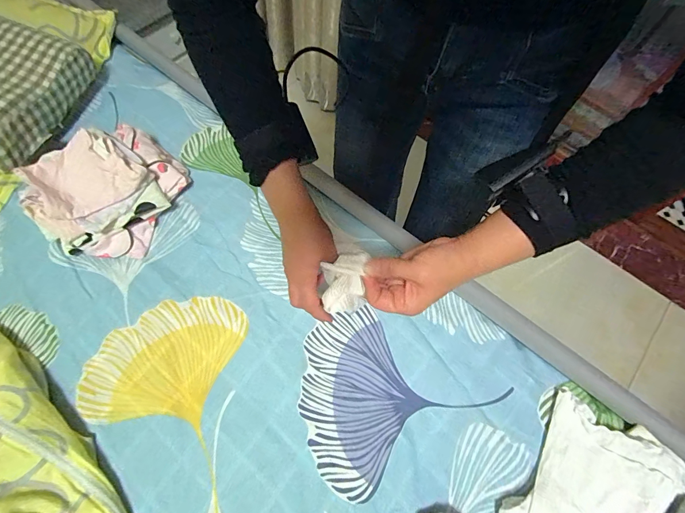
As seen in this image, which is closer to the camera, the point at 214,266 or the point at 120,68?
the point at 214,266

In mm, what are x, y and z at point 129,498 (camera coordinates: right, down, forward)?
(-293, 332, 469)

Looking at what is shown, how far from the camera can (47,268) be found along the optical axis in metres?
0.60

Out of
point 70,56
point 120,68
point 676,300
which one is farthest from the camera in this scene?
point 676,300

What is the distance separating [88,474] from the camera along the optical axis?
18.15 inches

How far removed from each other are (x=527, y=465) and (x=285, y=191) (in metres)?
0.48

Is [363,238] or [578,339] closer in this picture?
[363,238]

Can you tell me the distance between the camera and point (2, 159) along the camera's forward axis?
0.57m

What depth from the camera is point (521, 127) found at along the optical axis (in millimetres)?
464

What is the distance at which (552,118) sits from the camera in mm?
458

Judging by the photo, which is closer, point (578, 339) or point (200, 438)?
point (200, 438)

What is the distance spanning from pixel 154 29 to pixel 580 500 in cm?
153.4

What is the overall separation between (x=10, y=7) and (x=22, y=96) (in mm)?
317

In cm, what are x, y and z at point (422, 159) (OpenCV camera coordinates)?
(14.1, -17.4, 63.7)

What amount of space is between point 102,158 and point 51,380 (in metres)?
0.36

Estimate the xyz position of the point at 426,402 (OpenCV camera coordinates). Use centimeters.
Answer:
(12.4, 21.7, 53.0)

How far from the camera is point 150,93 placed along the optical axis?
2.406ft

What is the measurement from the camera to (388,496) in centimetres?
49.0

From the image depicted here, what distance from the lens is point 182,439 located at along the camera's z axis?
50.7 cm

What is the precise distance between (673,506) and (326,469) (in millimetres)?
412

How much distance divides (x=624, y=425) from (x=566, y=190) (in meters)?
0.39

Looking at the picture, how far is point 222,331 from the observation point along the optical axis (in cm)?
56.6

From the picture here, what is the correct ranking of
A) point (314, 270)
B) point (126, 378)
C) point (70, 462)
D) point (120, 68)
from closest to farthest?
point (314, 270) → point (70, 462) → point (126, 378) → point (120, 68)
